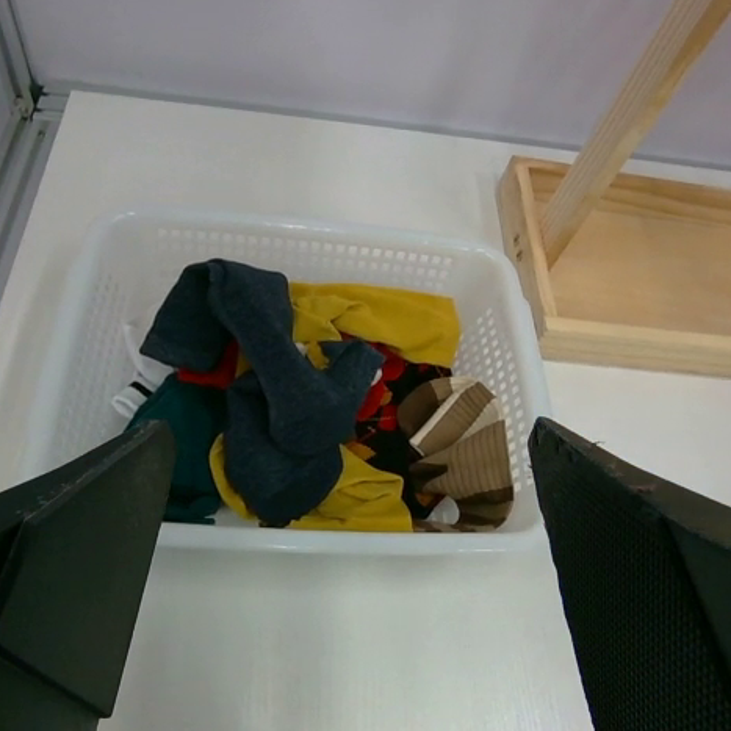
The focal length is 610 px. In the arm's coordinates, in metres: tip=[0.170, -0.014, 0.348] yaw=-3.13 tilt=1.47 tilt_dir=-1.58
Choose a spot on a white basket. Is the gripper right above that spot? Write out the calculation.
White basket: pixel (136, 252)
Going straight down, the gripper lands at: (270, 651)
Error right in the picture ≈ -0.133 m
Error up in the picture ≈ 0.277 m
Picture right, in the arm's axes = (cos(yaw), sin(yaw)) = (cos(-3.13), sin(-3.13)) = (-1.000, -0.012)
Picture up, in the arm's axes = (-sin(yaw), cos(yaw)) = (0.012, -1.000)
Move = error right × picture right + error up × picture up = -0.133 × (-1.000, -0.012) + 0.277 × (0.012, -1.000) = (0.136, -0.275) m
New position = tip + move = (0.170, -0.014) + (0.136, -0.275) = (0.306, -0.289) m
Distance to move = √(0.136² + (-0.275)²) = 0.307 m
Lined up (within 0.02 m)? 0.307 ≥ 0.02, so no
